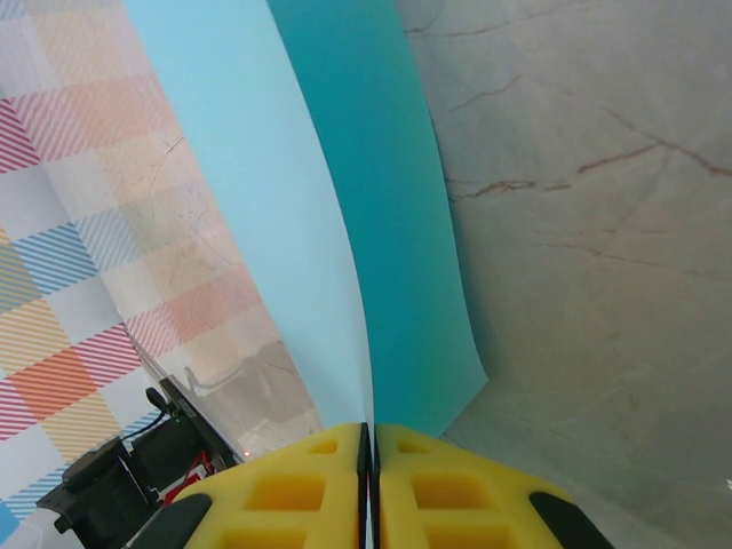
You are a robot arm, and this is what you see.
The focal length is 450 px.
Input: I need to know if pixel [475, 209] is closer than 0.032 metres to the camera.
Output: No.
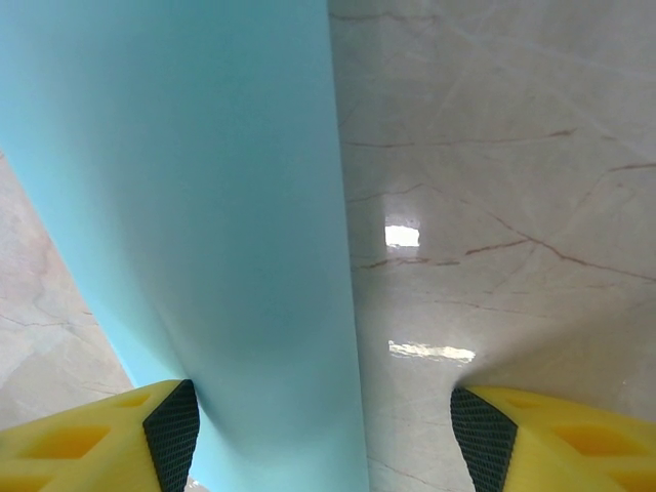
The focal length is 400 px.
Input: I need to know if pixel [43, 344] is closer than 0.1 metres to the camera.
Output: No.
